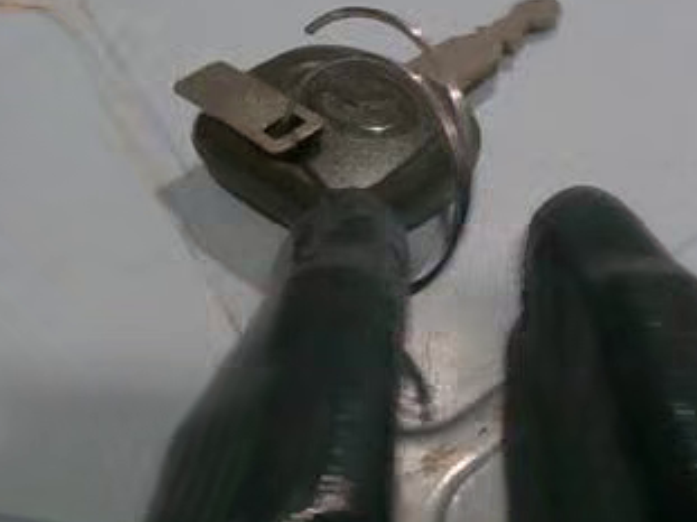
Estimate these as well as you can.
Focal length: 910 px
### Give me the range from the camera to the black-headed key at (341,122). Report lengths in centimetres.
~12.4 cm

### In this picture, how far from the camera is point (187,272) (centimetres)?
~10.9 cm

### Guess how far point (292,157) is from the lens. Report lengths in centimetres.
~11.8 cm

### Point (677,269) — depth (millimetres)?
~92 mm

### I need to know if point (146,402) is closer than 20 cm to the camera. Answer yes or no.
yes

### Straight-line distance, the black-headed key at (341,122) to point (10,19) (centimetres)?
~5.9 cm

